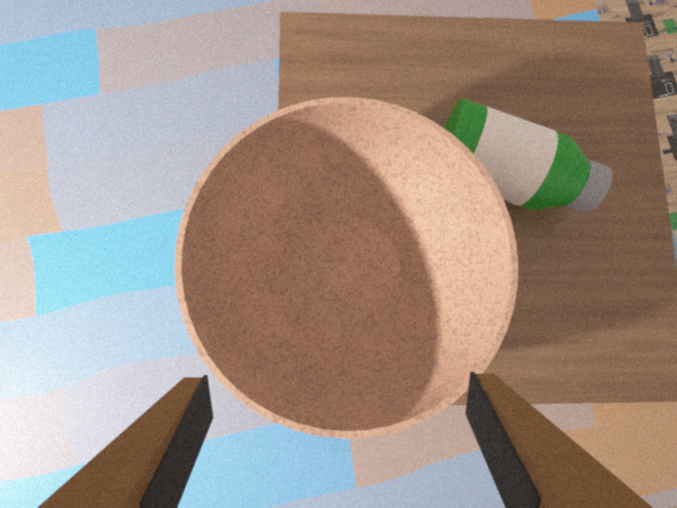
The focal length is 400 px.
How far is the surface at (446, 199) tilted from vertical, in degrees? 21
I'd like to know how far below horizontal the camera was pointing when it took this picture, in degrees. 81
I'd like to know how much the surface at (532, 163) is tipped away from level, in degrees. 23
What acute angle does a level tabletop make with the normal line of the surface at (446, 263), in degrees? 32
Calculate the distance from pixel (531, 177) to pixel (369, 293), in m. 0.11
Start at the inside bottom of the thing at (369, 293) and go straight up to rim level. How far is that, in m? 0.07
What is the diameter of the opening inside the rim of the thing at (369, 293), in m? 0.14
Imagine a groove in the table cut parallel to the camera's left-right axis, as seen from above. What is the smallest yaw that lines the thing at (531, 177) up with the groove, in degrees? 20
